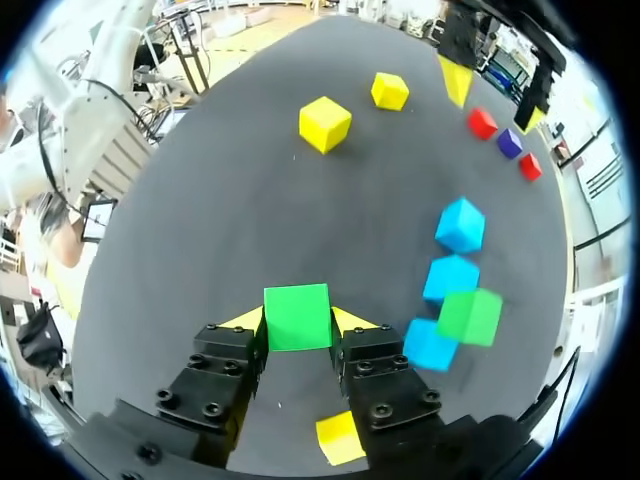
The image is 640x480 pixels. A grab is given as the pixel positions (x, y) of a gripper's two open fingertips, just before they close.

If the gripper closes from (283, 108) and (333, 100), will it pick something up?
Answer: No

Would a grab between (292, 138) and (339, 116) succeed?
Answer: Yes

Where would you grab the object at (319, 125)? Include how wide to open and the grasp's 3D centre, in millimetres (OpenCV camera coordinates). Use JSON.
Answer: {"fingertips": [[299, 142], [354, 132]], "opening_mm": 51, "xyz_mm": [18, -82, 166]}

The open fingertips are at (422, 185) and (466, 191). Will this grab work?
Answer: No

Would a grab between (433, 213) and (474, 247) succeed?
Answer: Yes

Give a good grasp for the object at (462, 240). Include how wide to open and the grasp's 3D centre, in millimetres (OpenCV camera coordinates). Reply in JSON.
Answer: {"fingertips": [[432, 207], [472, 256]], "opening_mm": 59, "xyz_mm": [125, 0, 146]}

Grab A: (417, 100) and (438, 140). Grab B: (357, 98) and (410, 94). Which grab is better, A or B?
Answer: B

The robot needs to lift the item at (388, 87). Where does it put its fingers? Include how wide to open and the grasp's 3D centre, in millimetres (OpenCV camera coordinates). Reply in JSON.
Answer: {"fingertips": [[365, 93], [407, 101]], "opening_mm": 53, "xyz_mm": [91, -152, 189]}

